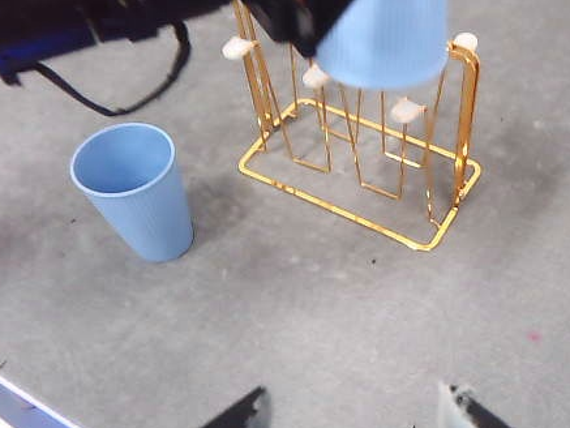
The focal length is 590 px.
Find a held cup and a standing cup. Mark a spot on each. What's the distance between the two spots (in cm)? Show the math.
Held cup: pixel (384, 28), depth ≈ 29.7 cm
Standing cup: pixel (136, 193), depth ≈ 45.7 cm
Offset in the image plane ≈ 19.6 cm
Depth offset = 45.7 - 29.7 = 16.0 cm
Straight-line distance = √(offset in the image plane² + depth offset²) = √(19.6² + 16.0²) = 25.3 cm
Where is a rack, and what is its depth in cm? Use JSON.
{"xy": [363, 145], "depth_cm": 62.5}
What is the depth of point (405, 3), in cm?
29.1
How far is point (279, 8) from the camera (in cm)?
29.5
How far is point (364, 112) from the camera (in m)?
0.651
